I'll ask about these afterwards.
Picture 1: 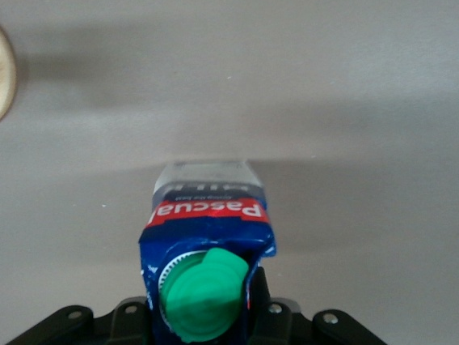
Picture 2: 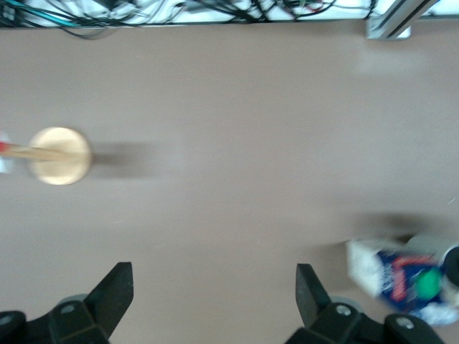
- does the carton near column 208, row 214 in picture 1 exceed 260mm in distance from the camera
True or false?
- false
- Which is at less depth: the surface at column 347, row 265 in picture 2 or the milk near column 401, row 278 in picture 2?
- the milk near column 401, row 278 in picture 2
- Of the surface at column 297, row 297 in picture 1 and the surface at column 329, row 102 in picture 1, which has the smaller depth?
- the surface at column 329, row 102 in picture 1
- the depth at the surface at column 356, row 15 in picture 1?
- 273mm
